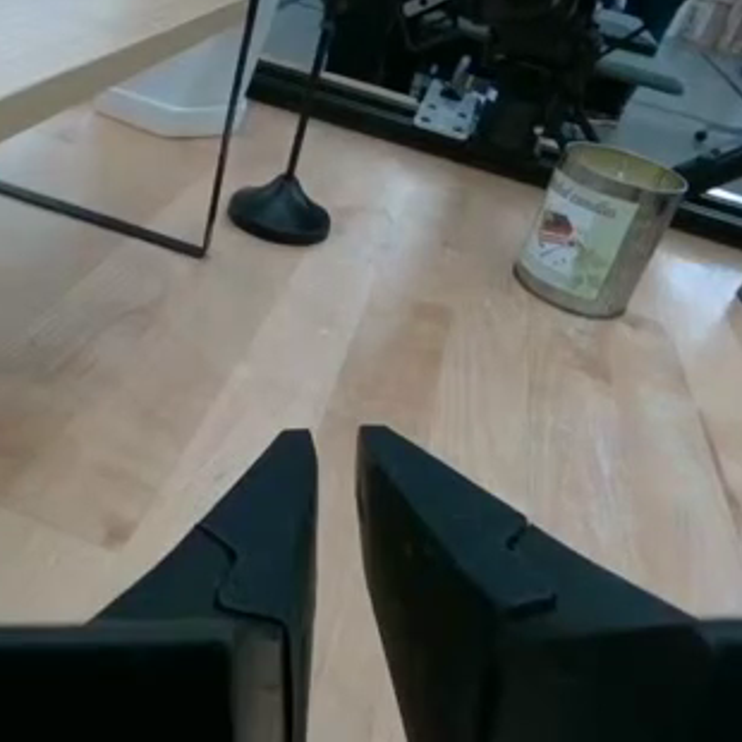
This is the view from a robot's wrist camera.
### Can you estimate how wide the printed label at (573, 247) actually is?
4.9 cm

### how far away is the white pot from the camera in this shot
59.1 cm

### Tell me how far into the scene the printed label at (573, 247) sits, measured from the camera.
47.5 cm

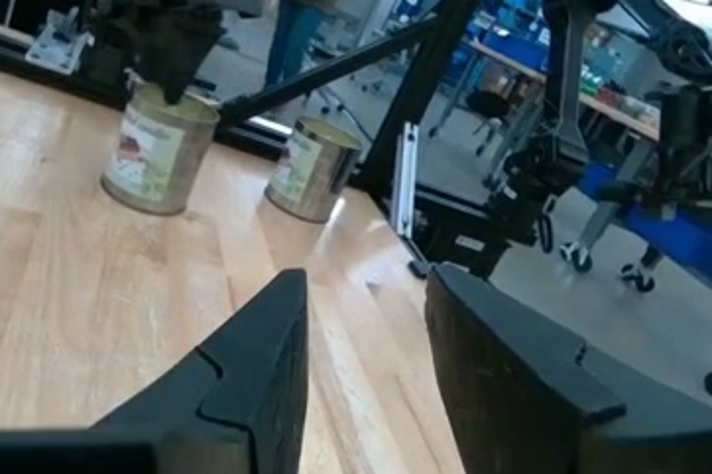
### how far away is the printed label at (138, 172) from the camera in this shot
51.9 cm

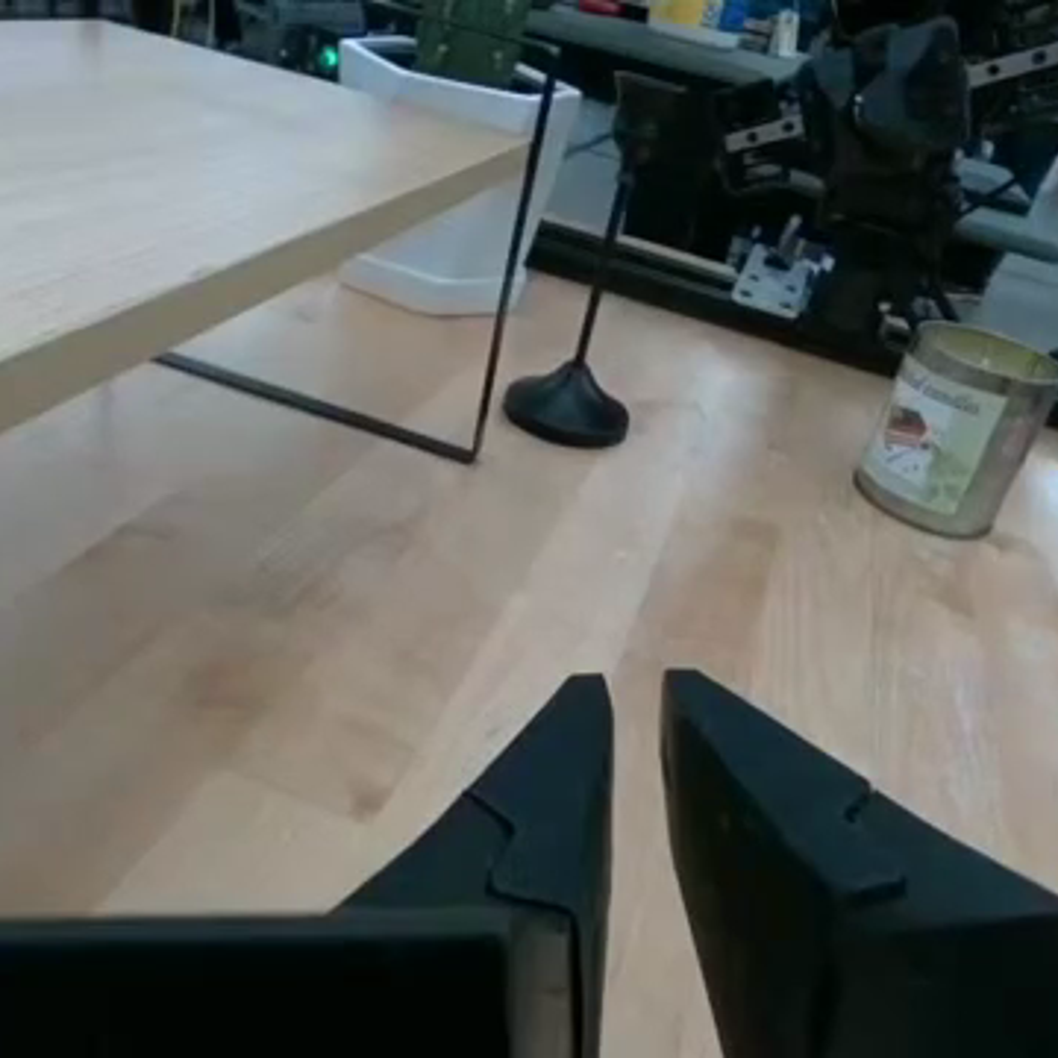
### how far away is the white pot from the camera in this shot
59.1 cm

